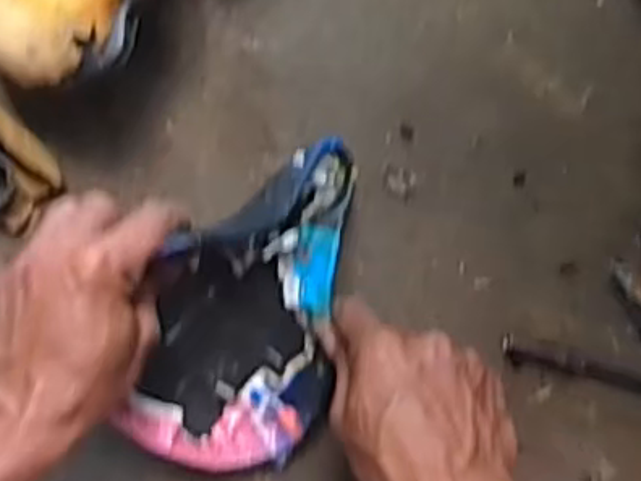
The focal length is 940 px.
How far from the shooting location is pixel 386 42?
60.7cm

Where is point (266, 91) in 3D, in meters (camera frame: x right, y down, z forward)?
(-0.036, -0.098, 0.607)

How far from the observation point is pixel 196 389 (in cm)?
59.5

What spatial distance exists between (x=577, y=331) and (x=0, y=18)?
408 mm

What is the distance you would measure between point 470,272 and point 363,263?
2.72 inches

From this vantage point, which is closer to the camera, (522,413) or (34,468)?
(34,468)

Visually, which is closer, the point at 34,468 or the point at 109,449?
the point at 34,468

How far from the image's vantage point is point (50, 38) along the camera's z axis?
20.09 inches

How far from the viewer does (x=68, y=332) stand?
1.527ft

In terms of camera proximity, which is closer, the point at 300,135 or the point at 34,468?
the point at 34,468

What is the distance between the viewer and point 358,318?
527mm

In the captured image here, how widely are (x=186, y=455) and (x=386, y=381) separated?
0.501 feet

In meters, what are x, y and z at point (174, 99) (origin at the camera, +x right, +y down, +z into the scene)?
(-0.096, -0.093, 0.607)

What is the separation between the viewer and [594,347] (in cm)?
62.4

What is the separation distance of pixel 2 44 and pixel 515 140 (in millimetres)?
325

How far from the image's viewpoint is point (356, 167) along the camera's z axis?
60.9cm

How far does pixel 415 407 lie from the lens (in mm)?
481

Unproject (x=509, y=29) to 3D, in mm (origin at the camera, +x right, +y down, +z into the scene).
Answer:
(122, -137, 605)

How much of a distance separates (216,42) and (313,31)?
0.064 m

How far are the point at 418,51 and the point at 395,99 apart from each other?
35mm

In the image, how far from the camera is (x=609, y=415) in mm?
624
